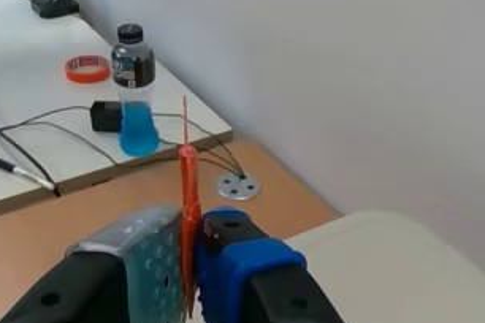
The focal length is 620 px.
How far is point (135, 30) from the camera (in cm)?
96.4
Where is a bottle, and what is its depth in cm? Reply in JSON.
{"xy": [133, 60], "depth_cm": 96.8}
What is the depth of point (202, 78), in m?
1.247
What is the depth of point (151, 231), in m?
0.113
